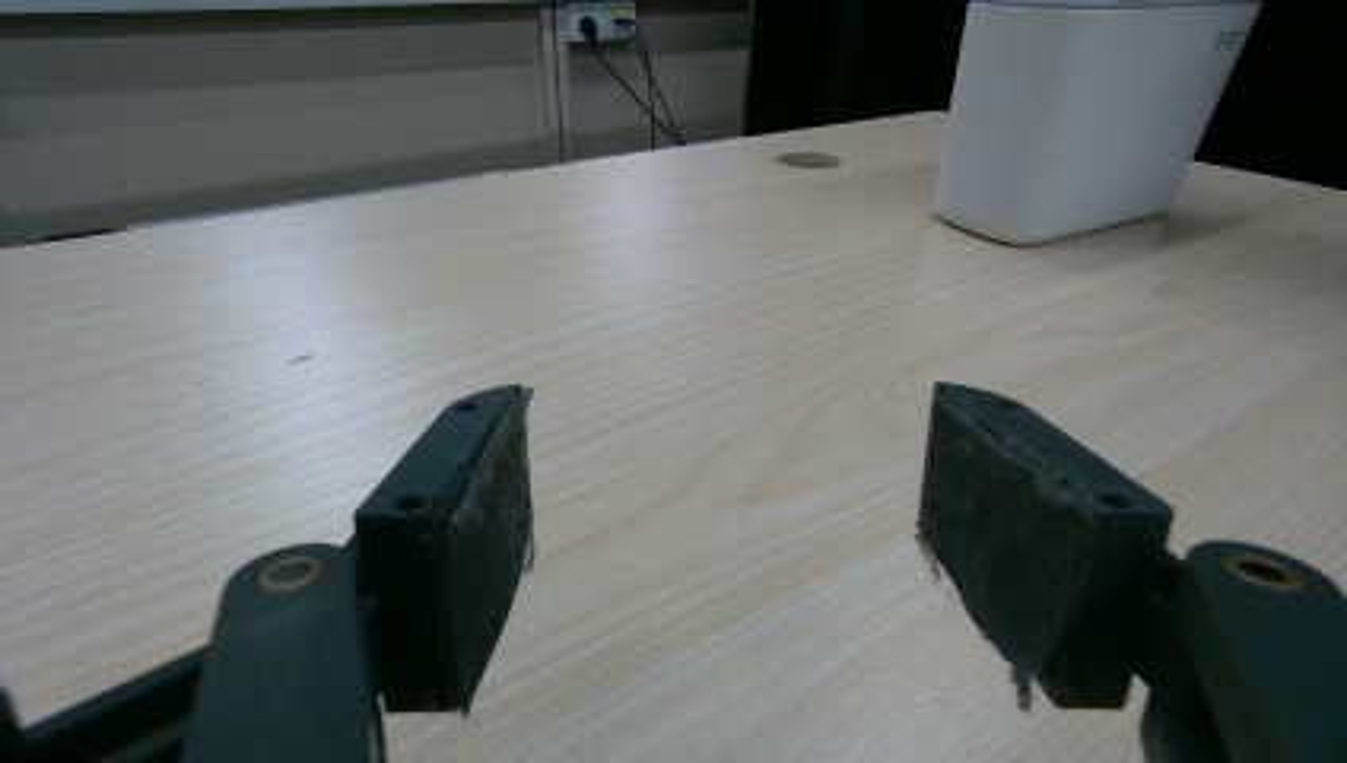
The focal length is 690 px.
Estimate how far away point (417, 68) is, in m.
1.392
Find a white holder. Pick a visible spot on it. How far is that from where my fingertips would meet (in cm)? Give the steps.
Where the fingertips would meet: pixel (735, 420), depth ≈ 11.2 cm
White holder: pixel (1091, 109), depth ≈ 32.0 cm
Forward = object depth - fingertip depth = 32.0 - 11.2 = 20.8 cm
Right of the fingertips ≈ 18.7 cm
Down from the fingertips ≈ -13.3 cm
Total distance = √(forward² + right² + down²) = √(20.8² + 18.7² + (-13.3)²) = 31.0 cm
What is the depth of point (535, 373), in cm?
24.6
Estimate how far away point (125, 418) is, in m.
0.218
